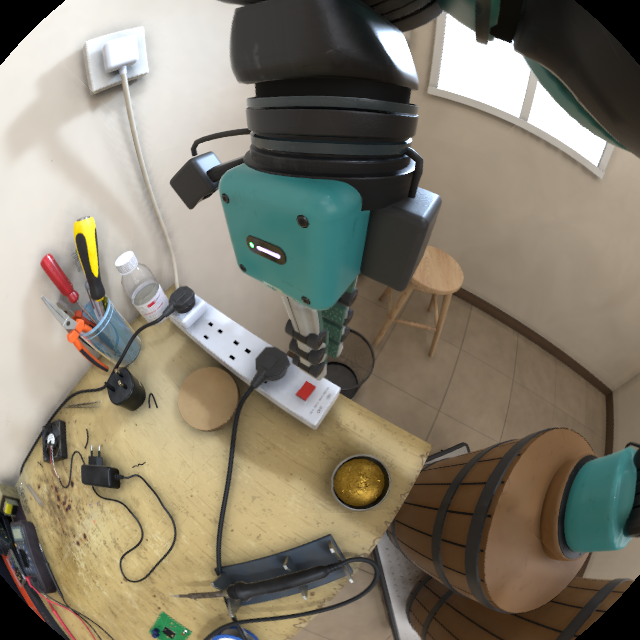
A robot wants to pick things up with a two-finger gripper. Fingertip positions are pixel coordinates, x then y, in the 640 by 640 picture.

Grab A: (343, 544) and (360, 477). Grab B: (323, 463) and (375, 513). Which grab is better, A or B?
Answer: B

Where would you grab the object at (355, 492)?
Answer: [[350, 516], [363, 447]]

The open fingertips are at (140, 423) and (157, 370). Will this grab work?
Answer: No

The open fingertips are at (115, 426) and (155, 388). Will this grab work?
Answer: No

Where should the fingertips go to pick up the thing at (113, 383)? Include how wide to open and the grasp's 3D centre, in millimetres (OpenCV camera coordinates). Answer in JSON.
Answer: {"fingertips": [[112, 411], [135, 366]], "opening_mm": 77, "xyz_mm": [-280, 98, 264]}

